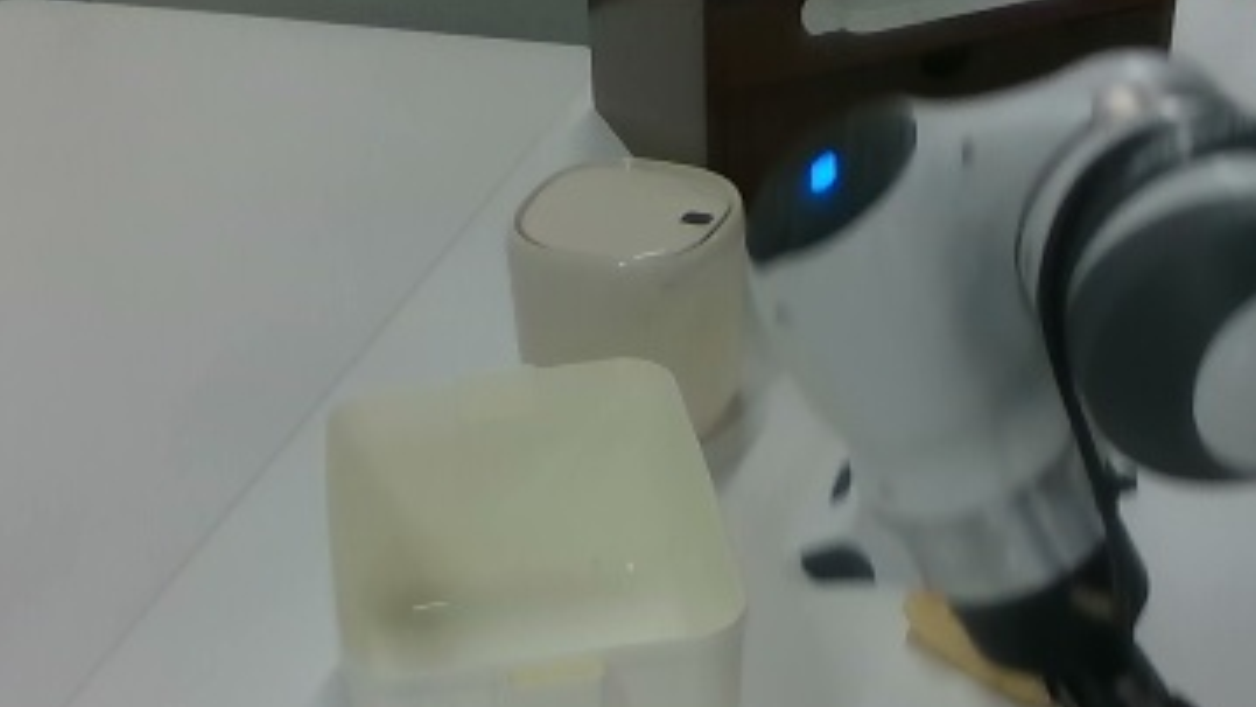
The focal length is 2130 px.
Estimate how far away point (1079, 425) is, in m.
0.765
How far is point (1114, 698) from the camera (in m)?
0.826
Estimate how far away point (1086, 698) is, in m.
0.850
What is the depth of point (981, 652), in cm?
83.8
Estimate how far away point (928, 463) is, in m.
0.749
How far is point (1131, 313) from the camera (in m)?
0.645
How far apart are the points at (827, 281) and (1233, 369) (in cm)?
13.5
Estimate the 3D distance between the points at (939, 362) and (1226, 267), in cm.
11.1
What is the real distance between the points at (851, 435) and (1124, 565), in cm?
13.5
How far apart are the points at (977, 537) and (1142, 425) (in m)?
0.116
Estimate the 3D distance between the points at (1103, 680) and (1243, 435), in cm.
19.7
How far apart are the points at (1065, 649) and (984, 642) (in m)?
0.031
